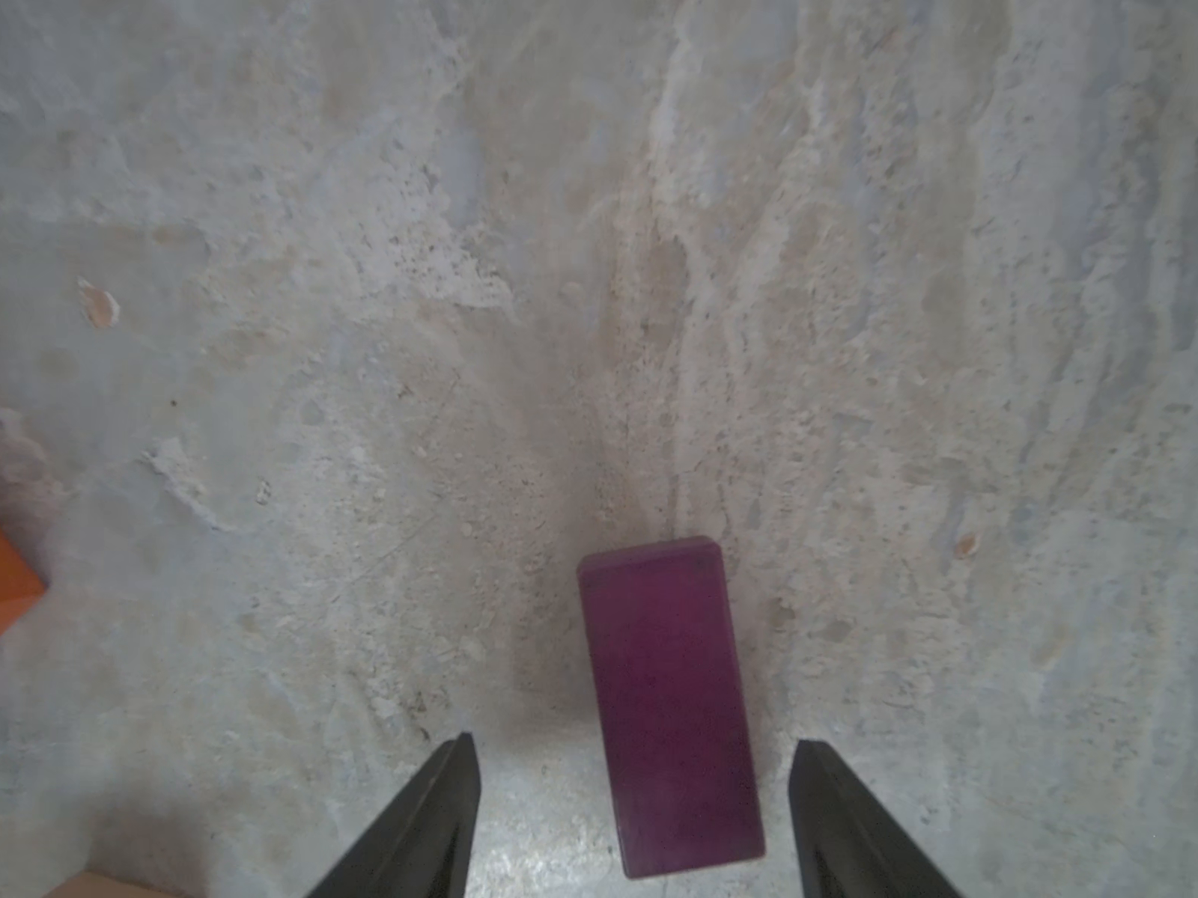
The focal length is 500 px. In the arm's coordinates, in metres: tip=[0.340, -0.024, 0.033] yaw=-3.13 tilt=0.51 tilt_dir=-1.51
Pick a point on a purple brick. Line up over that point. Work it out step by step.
Purple brick: at (670, 700)
Going straight down, the gripper lands at: (639, 751)
Offset right in the picture ≈ 0.006 m
Offset up in the picture ≈ 0.009 m
Picture right, in the arm's axes = (cos(yaw), sin(yaw)) = (cos(-3.13), sin(-3.13)) = (-1.000, -0.012)
Picture up, in the arm's axes = (-sin(yaw), cos(yaw)) = (0.012, -1.000)
Move = offset right × picture right + offset up × picture up = 0.006 × (-1.000, -0.012) + 0.009 × (0.012, -1.000) = (-0.006, -0.009) m
Target = tip + move = (0.340, -0.024) + (-0.006, -0.009) = (0.334, -0.033) m
Length of the move = √((-0.006)² + (-0.009)²) = 0.011 m
Already lined up (within 0.02 m)? 0.011 < 0.02, so yes
